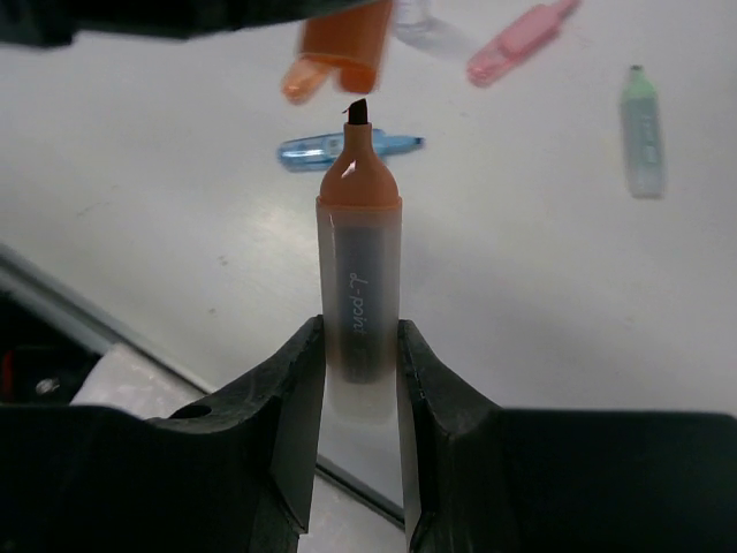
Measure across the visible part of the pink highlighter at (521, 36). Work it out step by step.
Real span ≈ 2.8 cm
Edge pixels: (512, 24), (533, 51)
Apparent span = sqrt((533 - 512)^2 + (51 - 24)^2) = 34 px
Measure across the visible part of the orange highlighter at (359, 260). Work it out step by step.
Real span ≈ 2.3 cm
Edge pixels: (320, 260), (399, 260)
Apparent span = 399 - 320 = 79 px
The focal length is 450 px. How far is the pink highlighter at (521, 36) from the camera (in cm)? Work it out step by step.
Depth = focal length * real span / apparent span = 450 * 2.8 / 34 = 37.1 cm
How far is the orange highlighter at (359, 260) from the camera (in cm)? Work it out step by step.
Depth = focal length * real span / apparent span = 450 * 2.3 / 79 = 13.1 cm
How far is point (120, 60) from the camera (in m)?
0.396
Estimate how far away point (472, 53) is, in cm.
36.9
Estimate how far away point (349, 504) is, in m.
0.312
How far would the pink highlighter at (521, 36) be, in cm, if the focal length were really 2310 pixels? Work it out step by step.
Depth = focal length * real span / apparent span = 2310 * 2.8 / 34 = 190.2 cm
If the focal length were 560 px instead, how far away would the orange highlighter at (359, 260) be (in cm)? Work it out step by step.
Depth = focal length * real span / apparent span = 560 * 2.3 / 79 = 16.3 cm
